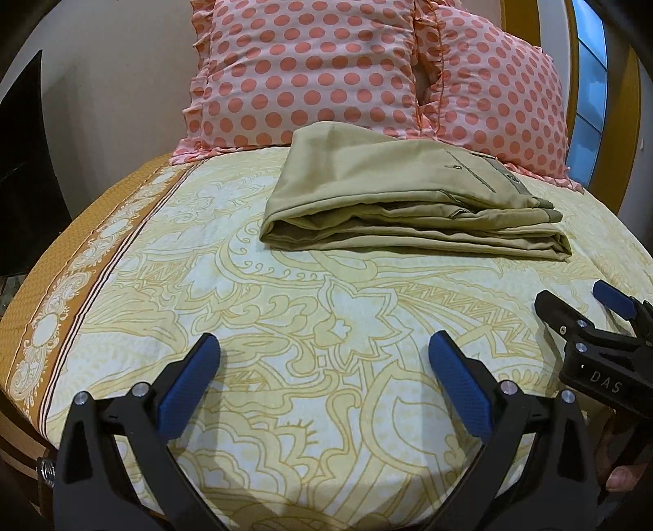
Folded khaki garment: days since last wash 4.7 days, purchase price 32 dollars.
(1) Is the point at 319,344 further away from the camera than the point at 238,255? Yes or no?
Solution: No
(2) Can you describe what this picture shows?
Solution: Black gripper jaws with blue pads reach over a bed with a cream and yellow patterned cover, where a folded khaki garment lies in front of two pillows.
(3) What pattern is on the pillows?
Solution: Polka dots
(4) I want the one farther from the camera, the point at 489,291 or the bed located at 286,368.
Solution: point at 489,291
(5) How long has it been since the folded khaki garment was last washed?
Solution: It has been 4.7 days since the folded khaki garment was last washed.
